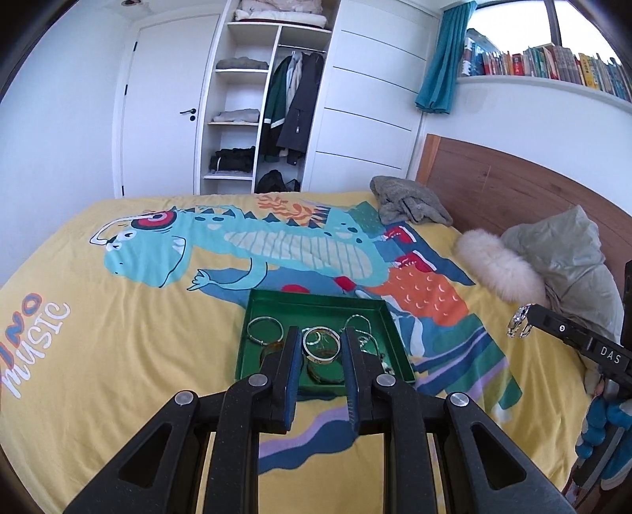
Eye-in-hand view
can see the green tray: yes
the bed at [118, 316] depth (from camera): 0.363 m
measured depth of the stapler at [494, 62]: stapler not found
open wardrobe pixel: [252, 119]
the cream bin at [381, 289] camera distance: not in frame
